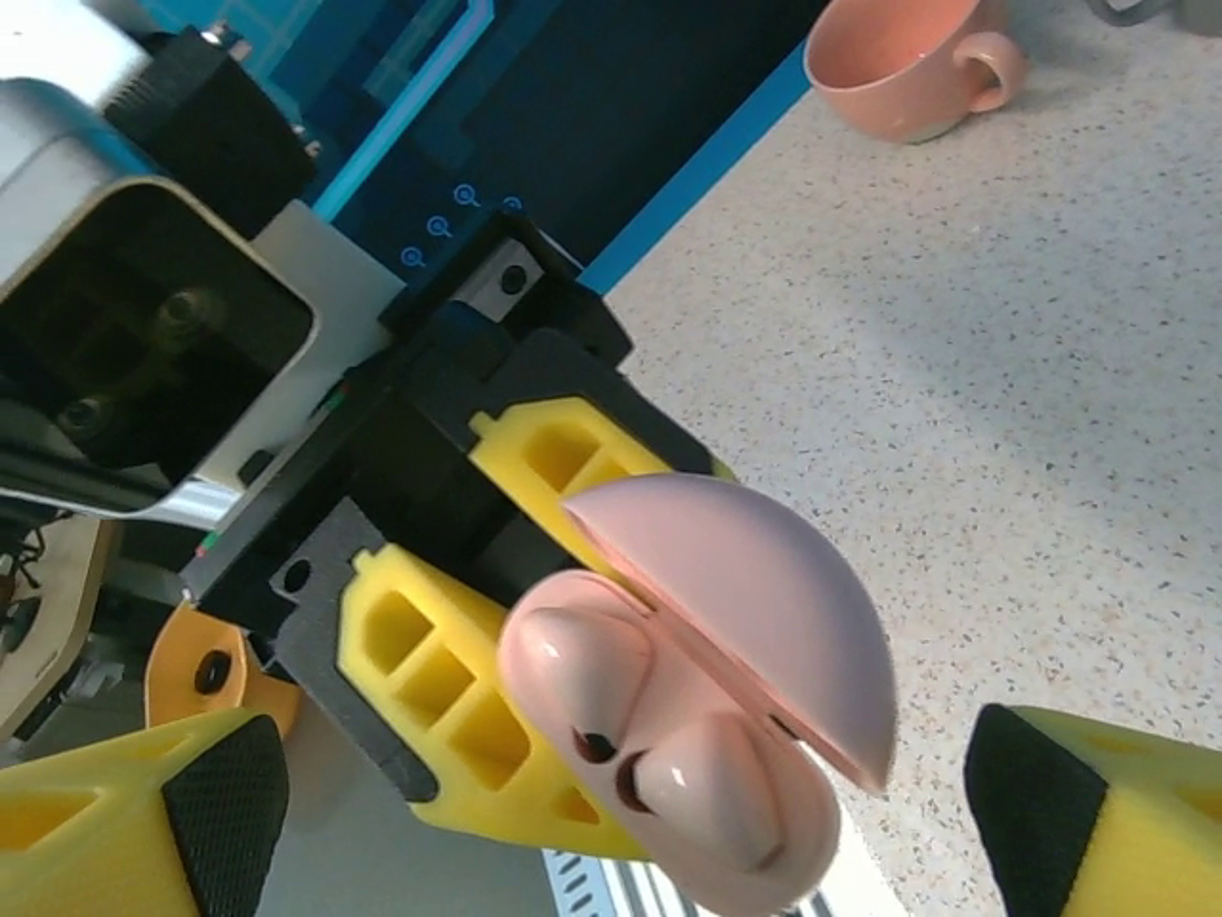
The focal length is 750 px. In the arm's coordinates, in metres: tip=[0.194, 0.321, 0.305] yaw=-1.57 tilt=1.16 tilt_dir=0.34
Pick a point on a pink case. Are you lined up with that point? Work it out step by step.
Pink case: pixel (673, 688)
Spot straight below the gripper: (624, 744)
Error right in the picture ≈ 0.010 m
Error up in the picture ≈ 0.004 m
Picture right, in the arm's axes = (cos(yaw), sin(yaw)) = (cos(-1.57), sin(-1.57)) = (0.001, -1.000)
Picture up, in the arm's axes = (-sin(yaw), cos(yaw)) = (1.000, 0.001)
Move = error right × picture right + error up × picture up = 0.010 × (0.001, -1.000) + 0.004 × (1.000, 0.001) = (0.004, -0.010) m
Goal = tip + move = (0.194, 0.321) + (0.004, -0.010) = (0.198, 0.311) m
Distance to move = √(0.004² + (-0.010)²) = 0.011 m
Lined up (within 0.02 m)? 0.011 < 0.02, so yes
